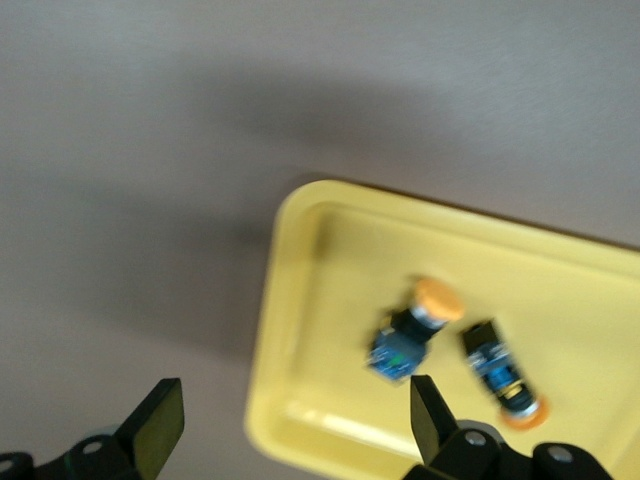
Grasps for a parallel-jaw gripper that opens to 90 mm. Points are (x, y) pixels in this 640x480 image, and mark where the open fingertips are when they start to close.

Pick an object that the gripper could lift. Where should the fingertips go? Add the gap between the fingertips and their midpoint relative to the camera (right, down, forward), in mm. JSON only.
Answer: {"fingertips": [[470, 380], [532, 356]], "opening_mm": 50, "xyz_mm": [137, 98, 295]}

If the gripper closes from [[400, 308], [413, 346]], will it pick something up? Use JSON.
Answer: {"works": false, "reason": "too_narrow"}

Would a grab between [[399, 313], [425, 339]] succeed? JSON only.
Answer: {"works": false, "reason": "too_narrow"}

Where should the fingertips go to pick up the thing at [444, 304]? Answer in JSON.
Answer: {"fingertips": [[386, 301], [438, 350]]}

